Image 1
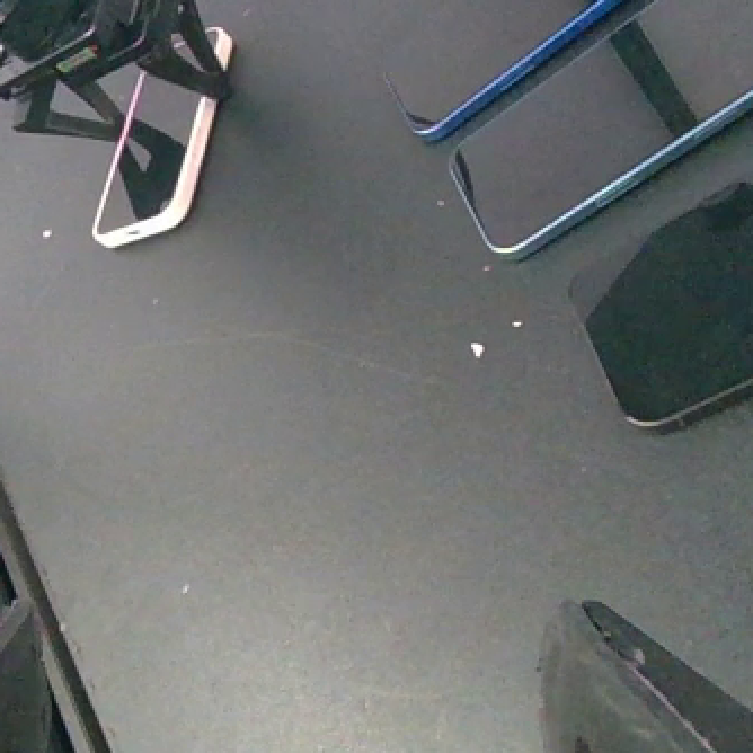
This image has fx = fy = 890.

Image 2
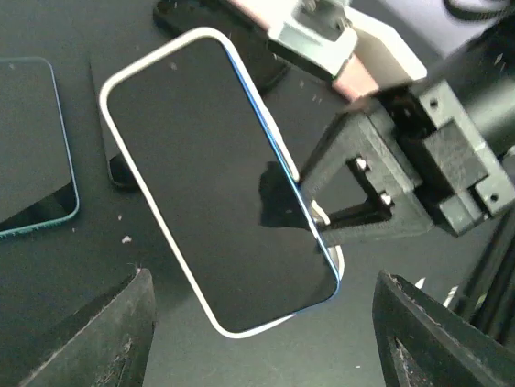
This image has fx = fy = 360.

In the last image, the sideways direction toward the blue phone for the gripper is left.
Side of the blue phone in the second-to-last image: right.
